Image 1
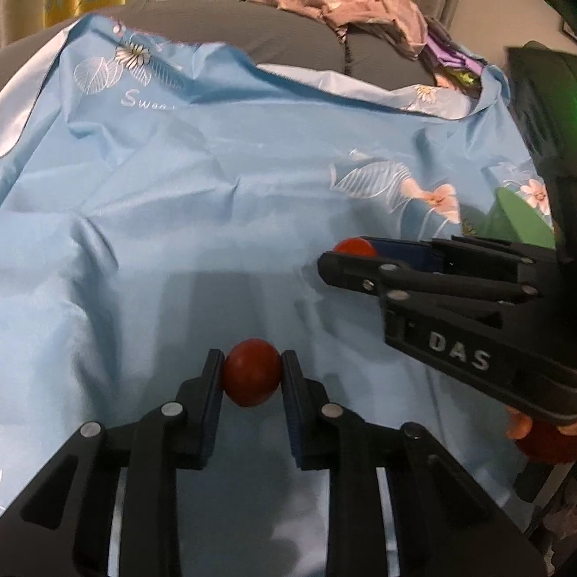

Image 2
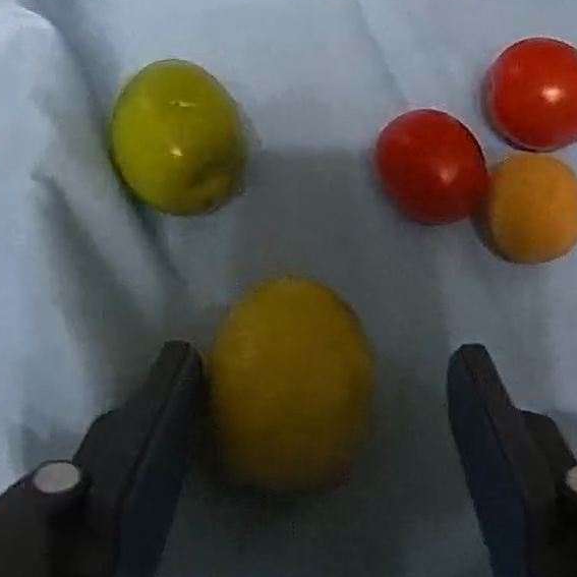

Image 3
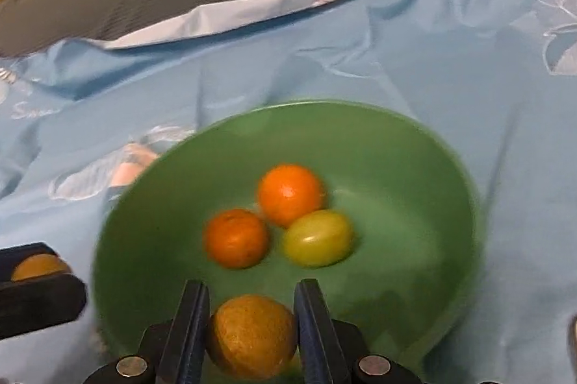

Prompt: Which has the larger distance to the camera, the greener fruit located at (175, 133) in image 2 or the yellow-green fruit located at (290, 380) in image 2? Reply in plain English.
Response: That's the greener fruit.

